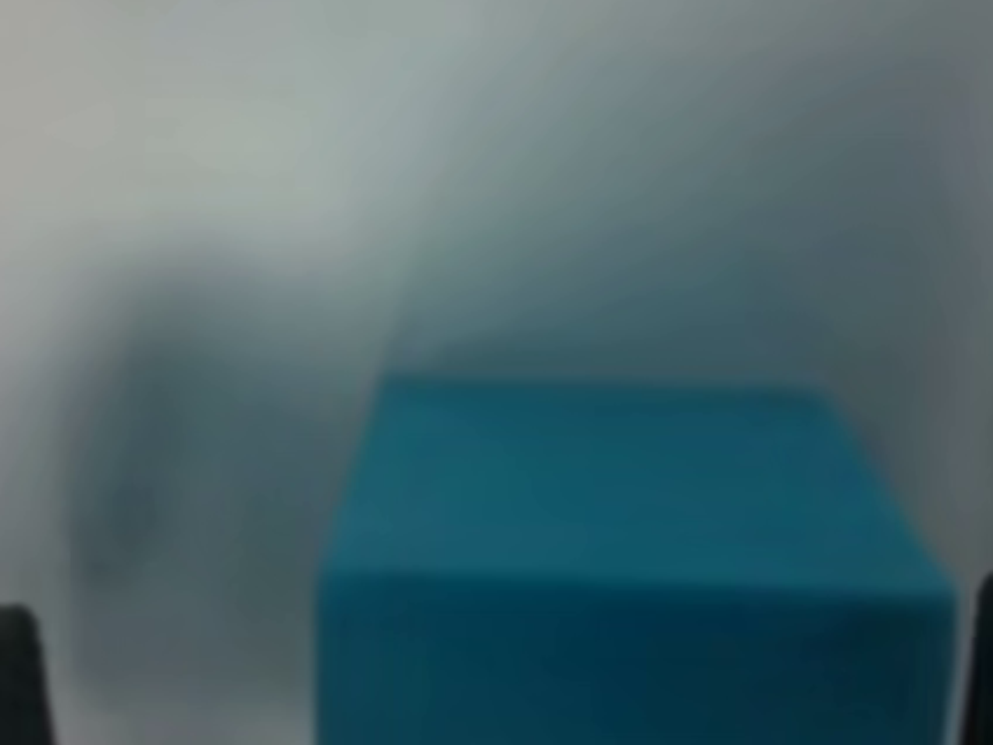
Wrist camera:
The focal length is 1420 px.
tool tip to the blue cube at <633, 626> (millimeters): 25
